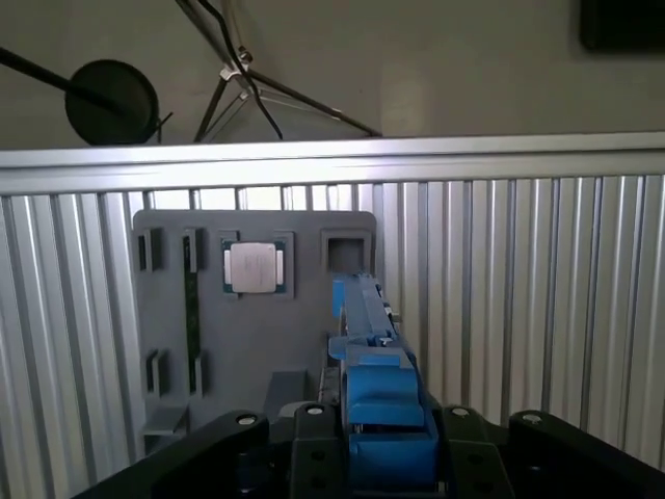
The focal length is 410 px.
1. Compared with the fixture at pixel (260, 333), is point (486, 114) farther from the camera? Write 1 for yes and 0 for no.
1
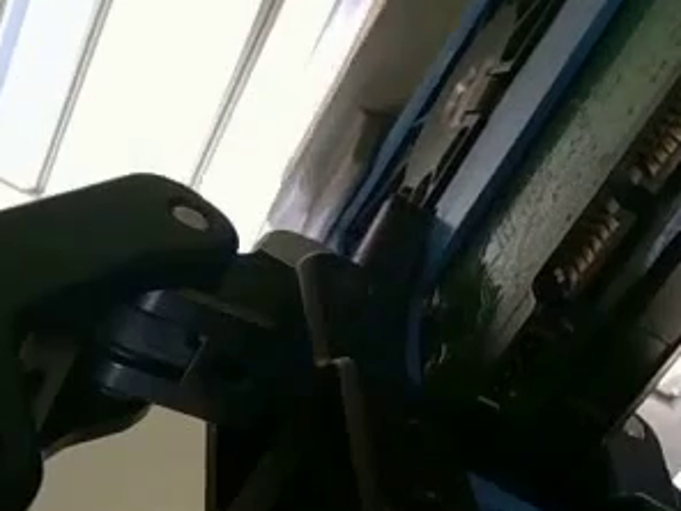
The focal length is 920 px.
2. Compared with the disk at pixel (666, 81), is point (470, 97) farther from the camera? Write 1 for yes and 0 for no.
1
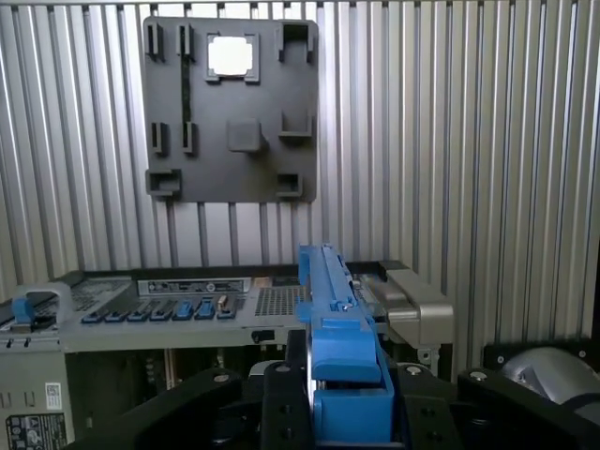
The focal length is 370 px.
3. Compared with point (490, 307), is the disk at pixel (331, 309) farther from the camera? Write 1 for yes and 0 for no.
0
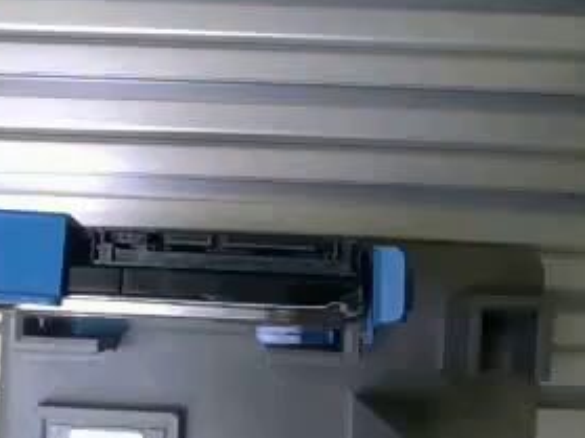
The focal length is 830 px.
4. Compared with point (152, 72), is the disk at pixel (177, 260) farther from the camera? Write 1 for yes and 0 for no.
0
